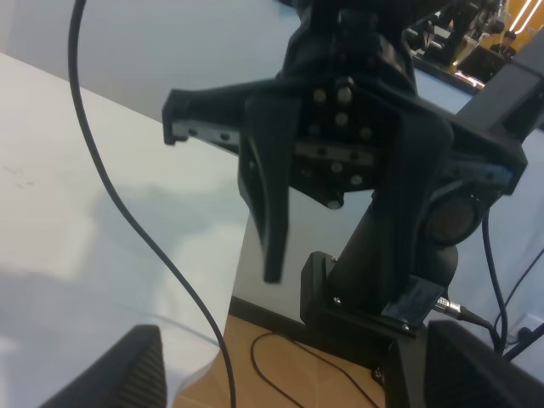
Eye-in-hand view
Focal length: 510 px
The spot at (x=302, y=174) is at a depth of 237 millimetres.
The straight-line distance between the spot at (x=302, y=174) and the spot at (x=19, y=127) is 412 millimetres.
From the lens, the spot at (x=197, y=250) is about 515 millimetres away.
